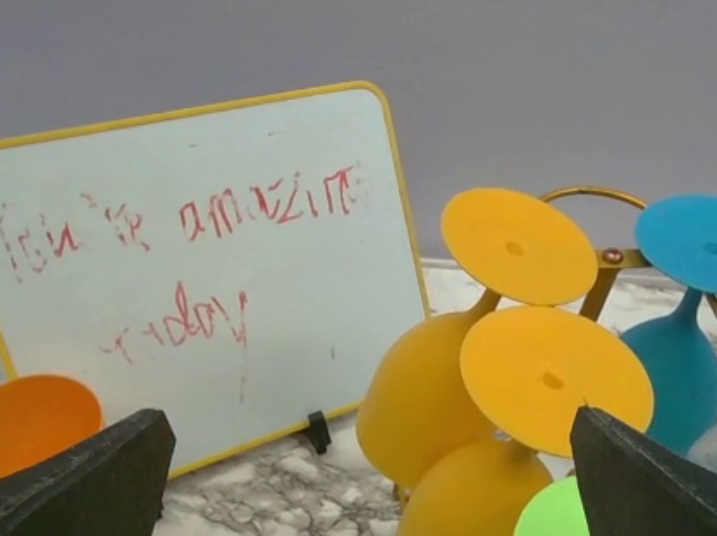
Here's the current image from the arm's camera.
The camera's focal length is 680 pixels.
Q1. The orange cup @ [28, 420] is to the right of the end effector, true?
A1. No

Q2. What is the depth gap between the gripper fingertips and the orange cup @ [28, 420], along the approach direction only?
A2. About 16.1 centimeters

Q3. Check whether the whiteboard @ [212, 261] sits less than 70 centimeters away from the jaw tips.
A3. Yes

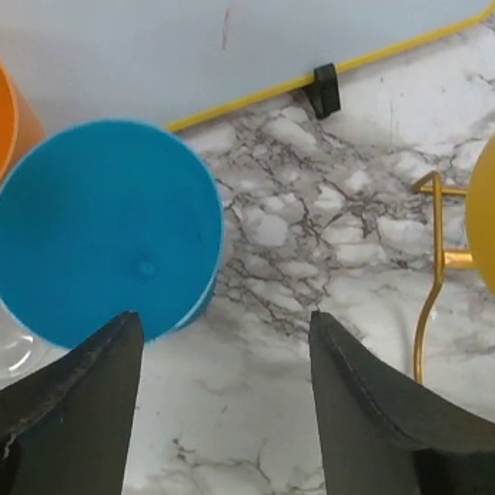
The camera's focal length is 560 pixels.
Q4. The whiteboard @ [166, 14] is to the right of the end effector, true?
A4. No

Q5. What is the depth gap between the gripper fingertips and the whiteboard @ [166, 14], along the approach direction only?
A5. About 20.6 centimeters

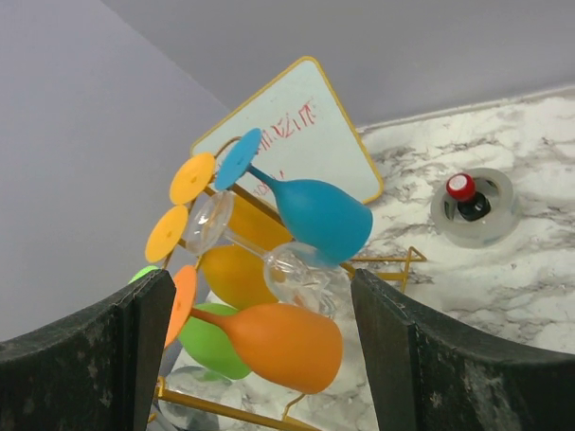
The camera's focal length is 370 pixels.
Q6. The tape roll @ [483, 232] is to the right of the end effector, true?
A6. Yes

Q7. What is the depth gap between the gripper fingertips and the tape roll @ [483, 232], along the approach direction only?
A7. About 23.4 centimeters

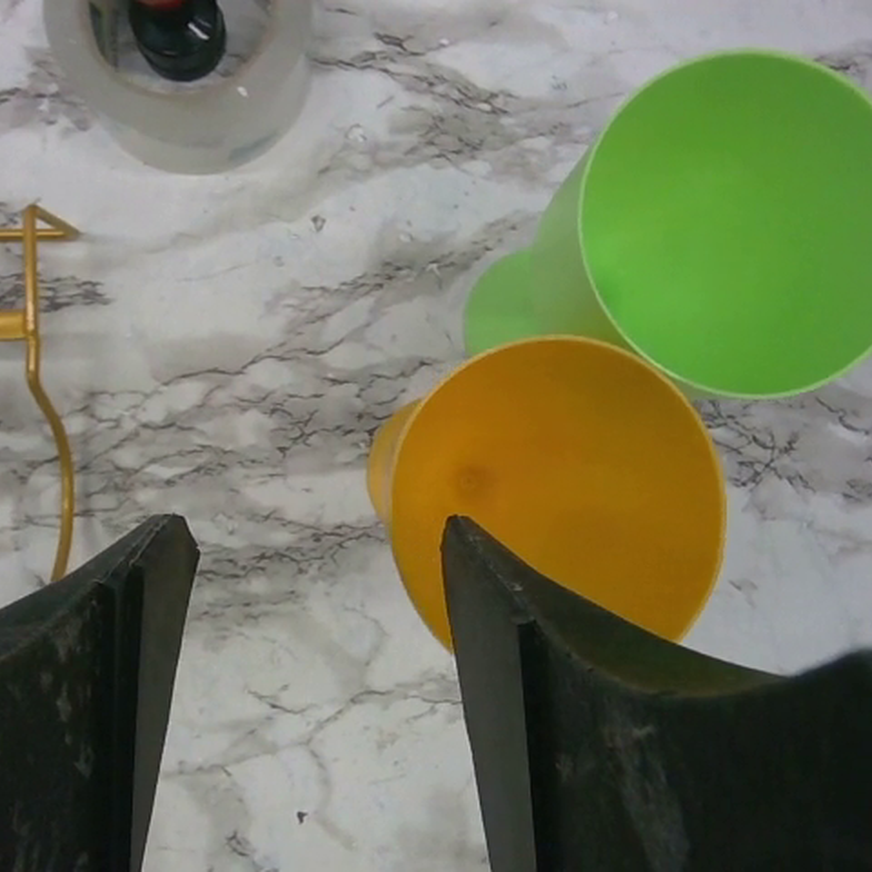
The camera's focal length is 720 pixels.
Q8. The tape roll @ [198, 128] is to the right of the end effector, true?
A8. No

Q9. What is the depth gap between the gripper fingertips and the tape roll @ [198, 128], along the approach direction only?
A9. About 20.6 centimeters

